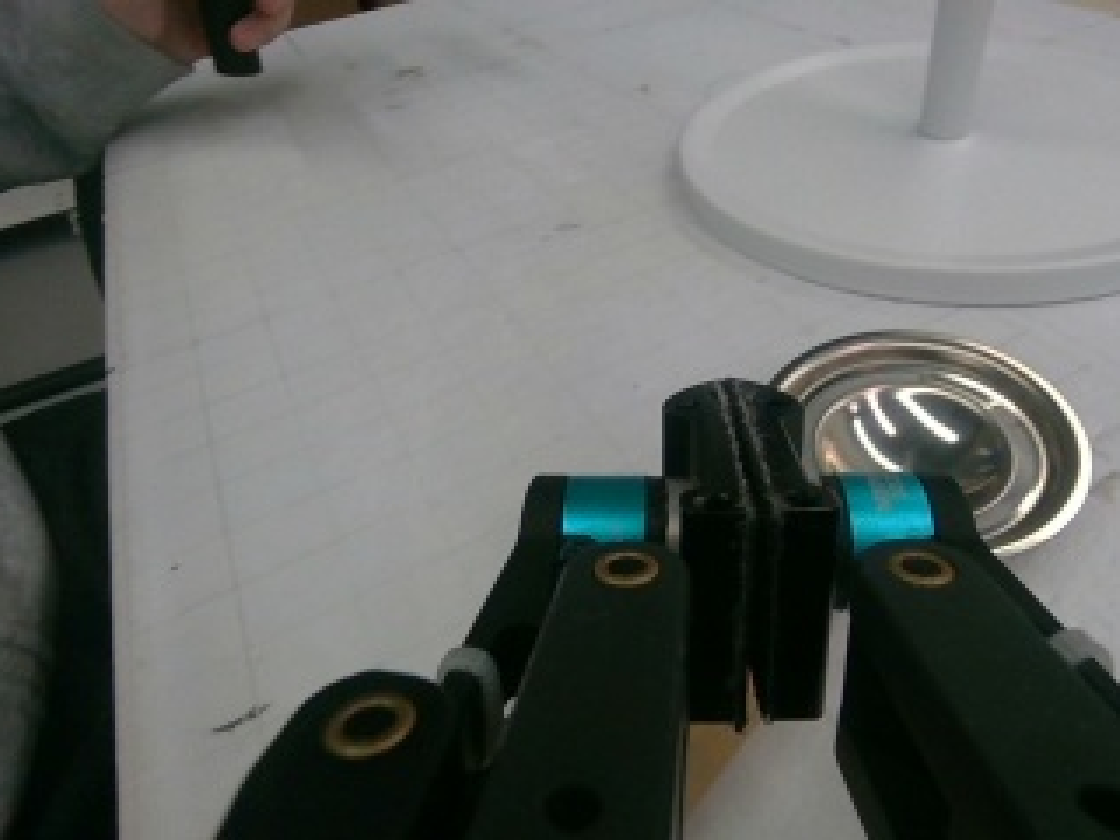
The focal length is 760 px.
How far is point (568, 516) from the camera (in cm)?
8.3
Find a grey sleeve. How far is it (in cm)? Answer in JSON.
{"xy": [33, 78], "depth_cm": 36.8}
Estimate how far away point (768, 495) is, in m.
0.077
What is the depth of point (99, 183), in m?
0.422
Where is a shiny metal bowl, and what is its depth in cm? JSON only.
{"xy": [922, 404], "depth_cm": 18.7}
